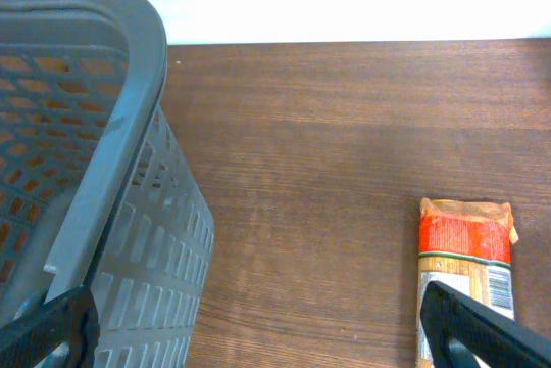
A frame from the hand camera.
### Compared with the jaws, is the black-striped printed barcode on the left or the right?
right

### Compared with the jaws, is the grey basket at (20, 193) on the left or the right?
left

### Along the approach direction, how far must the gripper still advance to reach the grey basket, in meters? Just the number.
0.283

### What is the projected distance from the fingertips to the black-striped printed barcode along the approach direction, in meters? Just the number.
0.173

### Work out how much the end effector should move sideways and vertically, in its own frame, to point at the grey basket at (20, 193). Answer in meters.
left 0.293, down 0.113

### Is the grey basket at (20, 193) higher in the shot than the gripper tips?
yes

